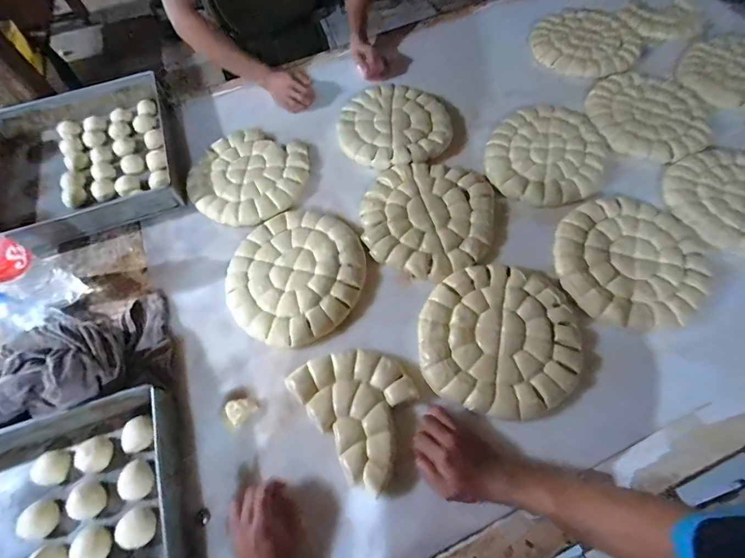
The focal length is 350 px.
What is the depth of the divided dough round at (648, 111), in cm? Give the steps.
Endpoints: (584, 103), (712, 135)
Actual span: about 30.3 cm
Span in pixels = sqrt((712 - 584)^2 + (135 - 103)^2) = 132 px
Depth = focal length * actual span / span in pixels = 350 * 30.3 / 132 = 80.3 cm
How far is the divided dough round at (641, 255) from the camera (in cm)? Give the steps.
Endpoints: (554, 263), (707, 263)
Actual span: about 28.3 cm
Span in pixels = 707 - 554 = 153 px
Depth = focal length * actual span / span in pixels = 350 * 28.3 / 153 = 64.7 cm
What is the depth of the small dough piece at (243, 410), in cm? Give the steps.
Endpoints: (229, 422), (255, 400)
Actual span: about 5.4 cm
Span in pixels = sqrt((255 - 229)^2 + (422 - 400)^2) = 34 px
Depth = focal length * actual span / span in pixels = 350 * 5.4 / 34 = 55.6 cm
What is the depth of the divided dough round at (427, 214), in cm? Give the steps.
Endpoints: (360, 222), (495, 222)
Actual span: about 27.0 cm
Span in pixels = 495 - 360 = 135 px
Depth = focal length * actual span / span in pixels = 350 * 27.0 / 135 = 70.0 cm
